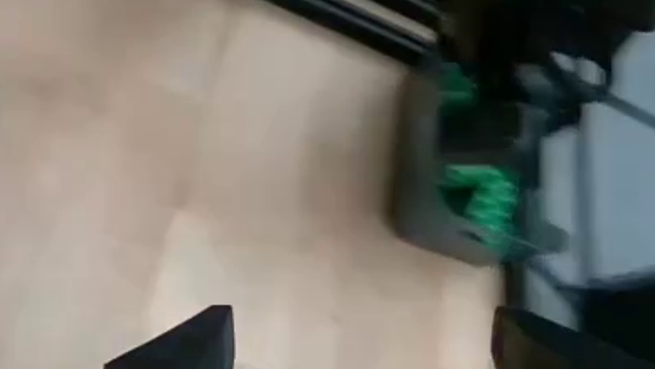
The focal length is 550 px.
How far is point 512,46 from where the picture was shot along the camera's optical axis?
0.33 meters

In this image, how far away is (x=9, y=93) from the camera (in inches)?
14.47

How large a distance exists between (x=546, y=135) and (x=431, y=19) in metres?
0.17

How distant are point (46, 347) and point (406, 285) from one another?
0.910ft

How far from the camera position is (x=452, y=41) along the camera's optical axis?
0.35 m

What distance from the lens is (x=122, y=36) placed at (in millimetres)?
422

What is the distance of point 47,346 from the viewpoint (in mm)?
321

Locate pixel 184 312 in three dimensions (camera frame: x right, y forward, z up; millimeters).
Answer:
(-99, 367, -88)

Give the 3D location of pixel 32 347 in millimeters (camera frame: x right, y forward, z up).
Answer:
(-178, 317, -99)

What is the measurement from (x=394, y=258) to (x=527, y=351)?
378mm

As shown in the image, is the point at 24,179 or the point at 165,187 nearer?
the point at 24,179

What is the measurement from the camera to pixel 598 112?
6.919ft

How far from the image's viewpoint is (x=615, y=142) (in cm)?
208.4

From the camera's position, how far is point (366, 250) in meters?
0.46

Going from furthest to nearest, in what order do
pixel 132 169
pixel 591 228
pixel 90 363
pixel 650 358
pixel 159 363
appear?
pixel 591 228, pixel 650 358, pixel 132 169, pixel 90 363, pixel 159 363

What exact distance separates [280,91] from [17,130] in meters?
0.20

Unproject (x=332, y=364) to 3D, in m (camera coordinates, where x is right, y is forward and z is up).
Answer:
(0.004, 0.402, -0.137)

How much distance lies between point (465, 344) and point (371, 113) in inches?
8.84

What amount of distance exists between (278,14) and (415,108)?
0.15m

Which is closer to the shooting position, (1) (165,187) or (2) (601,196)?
(1) (165,187)

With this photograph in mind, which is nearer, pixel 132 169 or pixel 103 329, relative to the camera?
pixel 103 329

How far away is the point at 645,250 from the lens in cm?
193.8

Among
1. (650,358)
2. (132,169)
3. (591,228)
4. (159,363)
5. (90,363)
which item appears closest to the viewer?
(159,363)
